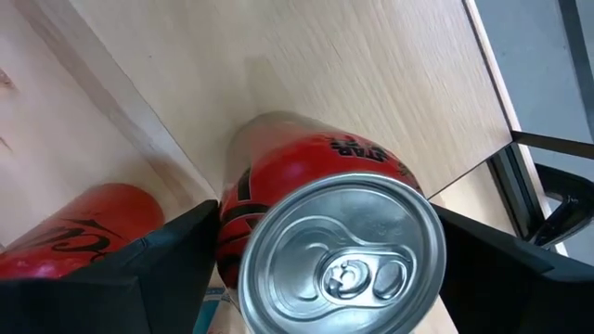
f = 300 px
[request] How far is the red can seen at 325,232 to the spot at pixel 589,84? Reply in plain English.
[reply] Somewhere around 176.0 cm.
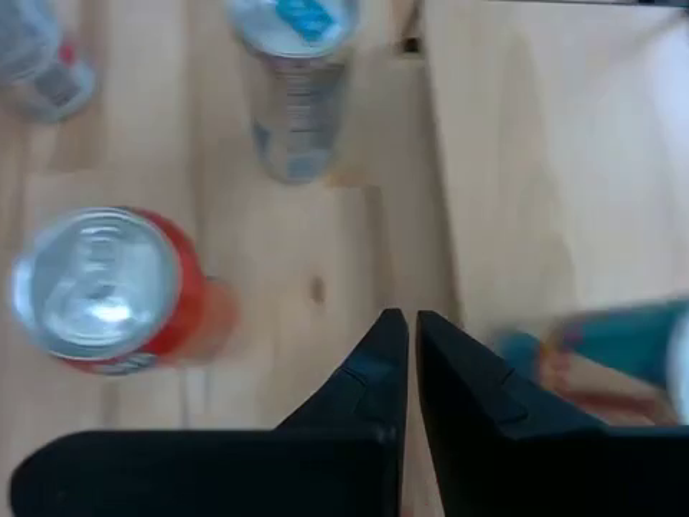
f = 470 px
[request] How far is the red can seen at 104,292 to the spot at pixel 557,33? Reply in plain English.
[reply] Somewhere around 30.8 cm.
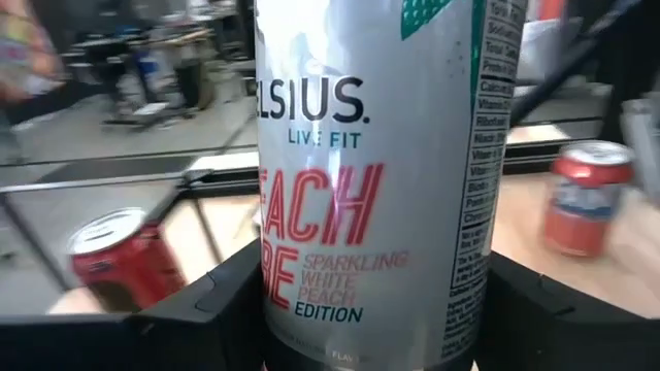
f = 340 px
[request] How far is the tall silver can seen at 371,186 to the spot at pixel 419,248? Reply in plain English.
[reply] Somewhere around 1.5 cm.
